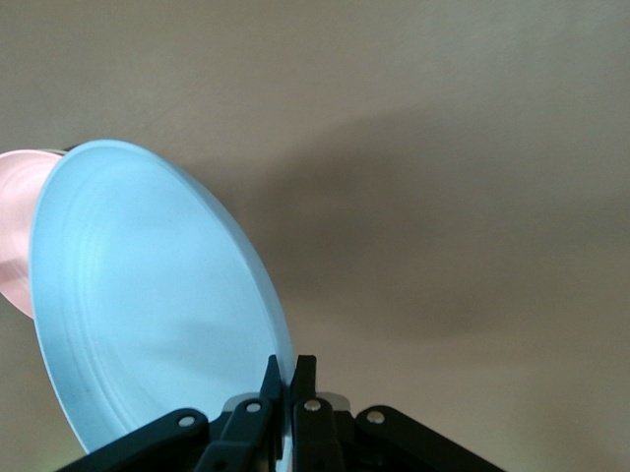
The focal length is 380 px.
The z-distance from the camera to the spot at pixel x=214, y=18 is 302mm.
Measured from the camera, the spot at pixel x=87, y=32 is 324mm away.
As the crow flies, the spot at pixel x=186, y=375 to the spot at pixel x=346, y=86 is 237mm.
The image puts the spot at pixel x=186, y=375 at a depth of 211mm.
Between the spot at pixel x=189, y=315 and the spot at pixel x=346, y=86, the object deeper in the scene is the spot at pixel x=346, y=86.
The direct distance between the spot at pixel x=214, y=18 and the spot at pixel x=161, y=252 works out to 211mm.
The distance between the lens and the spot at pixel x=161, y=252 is 199mm.
